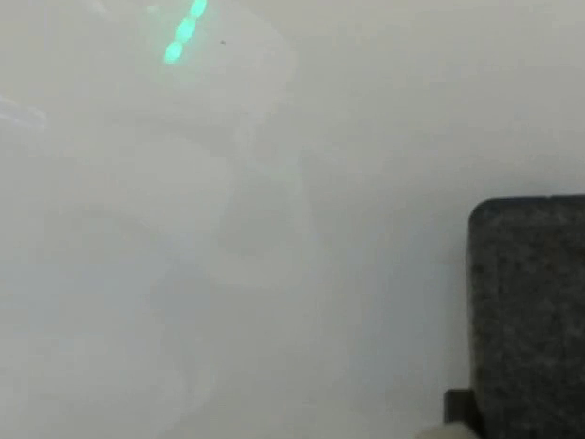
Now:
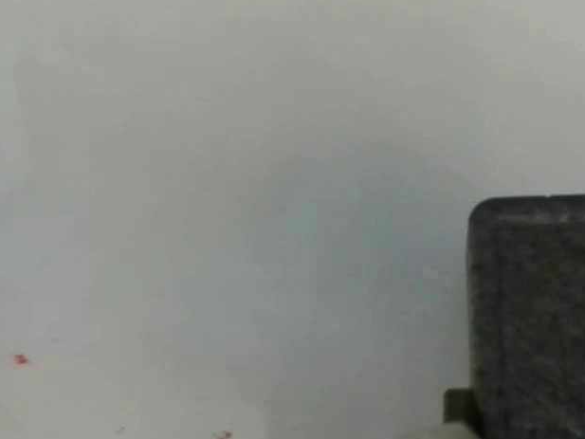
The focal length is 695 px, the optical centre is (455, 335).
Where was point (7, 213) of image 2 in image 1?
hidden
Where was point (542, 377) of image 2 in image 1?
moved
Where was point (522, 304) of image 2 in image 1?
moved
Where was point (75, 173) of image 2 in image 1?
out of view
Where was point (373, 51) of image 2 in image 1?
out of view
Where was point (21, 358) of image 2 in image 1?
out of view
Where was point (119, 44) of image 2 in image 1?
out of view
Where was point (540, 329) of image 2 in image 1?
moved
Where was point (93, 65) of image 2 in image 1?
out of view
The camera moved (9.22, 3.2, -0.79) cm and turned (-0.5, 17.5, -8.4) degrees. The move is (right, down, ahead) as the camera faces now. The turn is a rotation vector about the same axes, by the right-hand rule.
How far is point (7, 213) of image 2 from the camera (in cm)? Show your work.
Same point in image 1: hidden, so can't triangulate
Depth by eye ≈ 19.3 cm
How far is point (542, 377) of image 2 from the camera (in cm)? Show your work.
Same point in image 1: it moved, so can't triangulate
Depth by eye ≈ 14.5 cm
